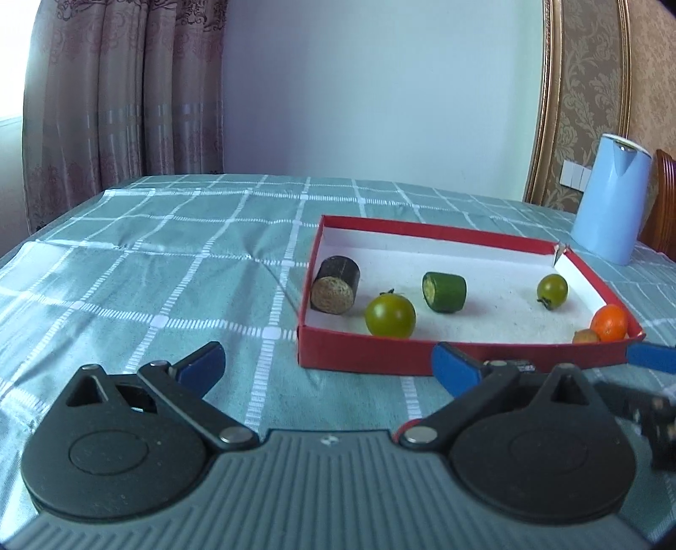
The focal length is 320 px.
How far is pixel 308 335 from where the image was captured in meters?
0.17

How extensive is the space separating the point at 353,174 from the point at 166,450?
3.893 ft

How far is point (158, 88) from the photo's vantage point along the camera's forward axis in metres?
0.76

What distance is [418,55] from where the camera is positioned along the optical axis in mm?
897

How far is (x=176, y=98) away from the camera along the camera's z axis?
3.094 ft

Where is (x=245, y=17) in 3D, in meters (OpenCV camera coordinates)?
(-0.335, -1.004, 0.938)

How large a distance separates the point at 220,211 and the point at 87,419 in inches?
15.32

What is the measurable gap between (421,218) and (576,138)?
865 millimetres

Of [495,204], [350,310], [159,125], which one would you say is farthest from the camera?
[159,125]

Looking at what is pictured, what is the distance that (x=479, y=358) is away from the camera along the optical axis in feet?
0.56

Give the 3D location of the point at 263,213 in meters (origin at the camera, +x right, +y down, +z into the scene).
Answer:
(-0.090, -0.074, 0.420)

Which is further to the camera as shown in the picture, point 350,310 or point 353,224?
point 353,224

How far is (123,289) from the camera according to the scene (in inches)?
9.50

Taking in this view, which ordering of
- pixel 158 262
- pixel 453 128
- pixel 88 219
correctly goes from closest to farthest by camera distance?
1. pixel 158 262
2. pixel 88 219
3. pixel 453 128

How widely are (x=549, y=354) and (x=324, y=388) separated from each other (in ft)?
0.51

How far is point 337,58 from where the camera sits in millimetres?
969

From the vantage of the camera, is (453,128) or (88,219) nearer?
(88,219)

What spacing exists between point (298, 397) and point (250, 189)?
15.53 inches

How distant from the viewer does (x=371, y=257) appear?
324mm

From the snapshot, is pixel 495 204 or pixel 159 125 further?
pixel 159 125

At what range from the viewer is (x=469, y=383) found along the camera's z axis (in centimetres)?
9.8

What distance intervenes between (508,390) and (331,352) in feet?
0.38

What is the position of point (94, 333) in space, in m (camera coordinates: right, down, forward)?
(-0.177, 0.050, 0.187)
